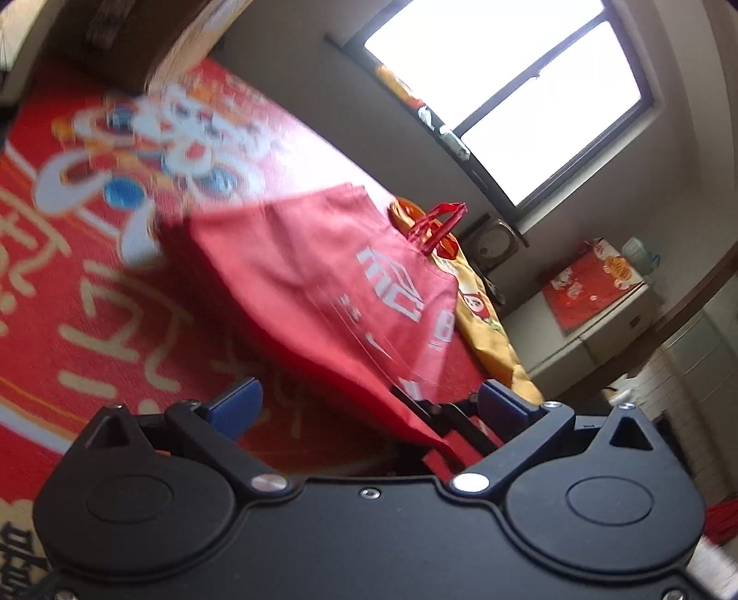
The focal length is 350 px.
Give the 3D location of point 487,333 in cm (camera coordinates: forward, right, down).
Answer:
(55.6, 20.0, 5.5)

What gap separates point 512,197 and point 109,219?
206.6 cm

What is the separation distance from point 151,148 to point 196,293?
6.34 inches

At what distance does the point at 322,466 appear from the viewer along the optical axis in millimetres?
187

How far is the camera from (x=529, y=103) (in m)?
1.457

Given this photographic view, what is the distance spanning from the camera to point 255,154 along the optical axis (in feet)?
1.250

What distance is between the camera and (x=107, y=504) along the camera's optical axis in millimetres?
43

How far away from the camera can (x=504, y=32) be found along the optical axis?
46.48 inches

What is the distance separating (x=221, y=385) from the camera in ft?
0.560

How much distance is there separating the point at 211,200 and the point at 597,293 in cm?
200.3

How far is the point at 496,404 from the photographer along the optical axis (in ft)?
0.393

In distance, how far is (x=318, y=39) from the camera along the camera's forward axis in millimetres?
1059

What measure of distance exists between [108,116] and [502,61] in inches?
68.00

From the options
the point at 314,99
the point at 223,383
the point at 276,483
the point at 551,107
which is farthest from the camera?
the point at 551,107

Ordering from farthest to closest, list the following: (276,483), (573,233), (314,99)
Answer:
1. (573,233)
2. (314,99)
3. (276,483)

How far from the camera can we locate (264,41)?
3.349ft

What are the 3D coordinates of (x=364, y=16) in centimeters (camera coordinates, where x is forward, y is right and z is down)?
(102.4, -1.9, -113.0)

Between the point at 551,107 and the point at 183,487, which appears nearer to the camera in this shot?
the point at 183,487

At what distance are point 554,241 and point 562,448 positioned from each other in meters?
2.177

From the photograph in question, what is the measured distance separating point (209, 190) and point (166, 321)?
0.151 meters

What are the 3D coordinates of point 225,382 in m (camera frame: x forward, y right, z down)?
(0.173, -0.078, 0.045)

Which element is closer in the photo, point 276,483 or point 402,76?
point 276,483
